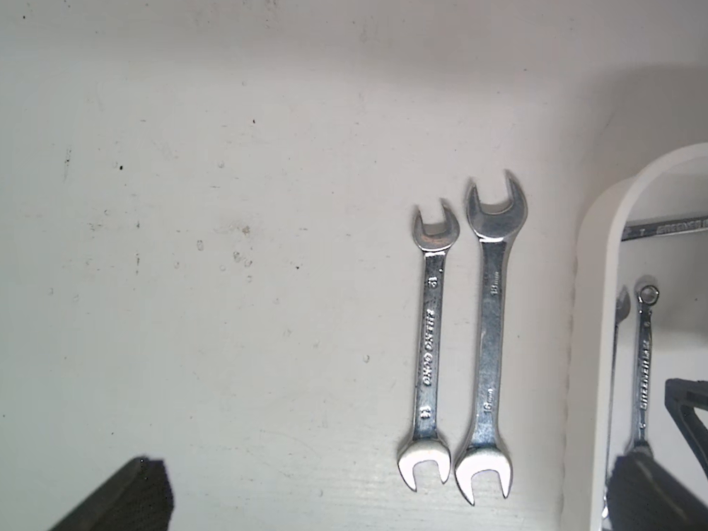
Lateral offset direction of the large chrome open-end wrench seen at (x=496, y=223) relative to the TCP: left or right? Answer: Right
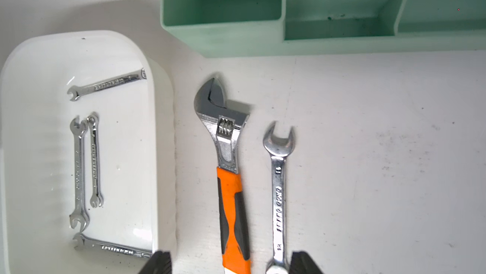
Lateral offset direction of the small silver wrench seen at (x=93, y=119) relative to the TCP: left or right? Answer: Left
